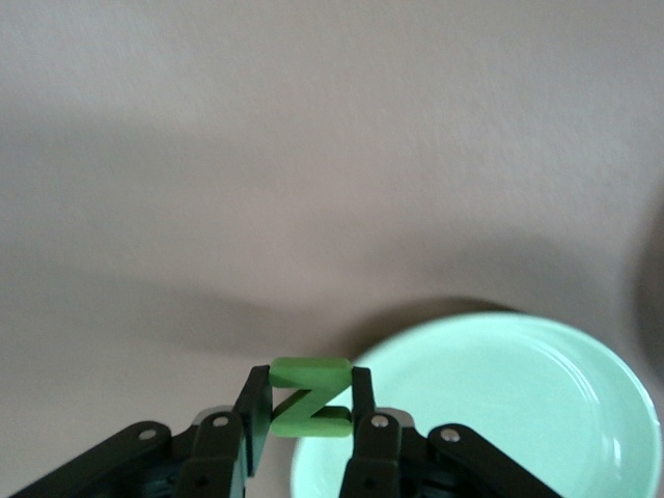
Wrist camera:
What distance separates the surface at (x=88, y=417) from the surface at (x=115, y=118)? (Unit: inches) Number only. 6.6
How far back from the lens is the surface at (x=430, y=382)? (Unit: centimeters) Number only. 22.2
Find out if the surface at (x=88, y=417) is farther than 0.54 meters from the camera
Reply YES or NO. NO.
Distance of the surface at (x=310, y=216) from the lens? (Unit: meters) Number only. 0.203
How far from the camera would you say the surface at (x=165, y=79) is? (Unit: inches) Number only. 7.3
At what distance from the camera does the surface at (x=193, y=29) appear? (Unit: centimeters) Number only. 18.0
